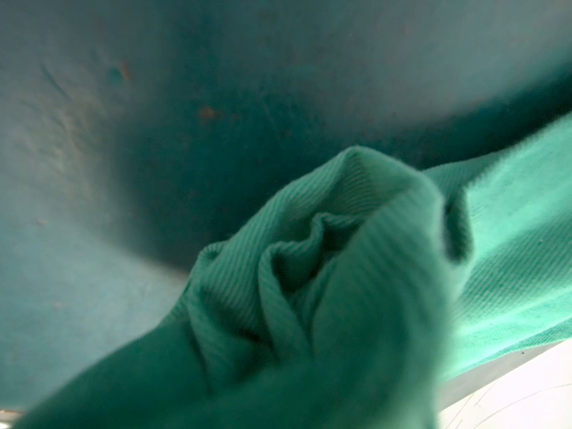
### I want to know how far pixel <521, 178> is from pixel <498, 84>. I need it in centimeters. Tell me briefly.
The distance is about 3.2 centimeters.

### I want to know how far pixel <186, 151> is from pixel <315, 138>. I need it in centimeters. Tell me briefly.
The distance is about 3.8 centimeters.

### I want to know how far pixel <69, 198> is from pixel <270, 190>. I need it in centimeters. Tell me briefly.
The distance is about 5.5 centimeters.

### how far away is pixel <498, 84> from the camera in this shot
I need it in centimeters. Tell me briefly.
Roughly 8.1 centimeters from the viewpoint.

### Can you tell how far pixel <521, 178> is from the camera? I need it in centimeters. Tell me briefly.
The camera is 8.7 centimeters from pixel <521, 178>.

### What depth does the camera see pixel <69, 198> at? I need it in centimeters. Tell me briefly.
Estimated at 6.2 centimeters.

### depth of pixel <270, 190>
I need it in centimeters. Tell me briefly.
It's roughly 7.9 centimeters from the lens.

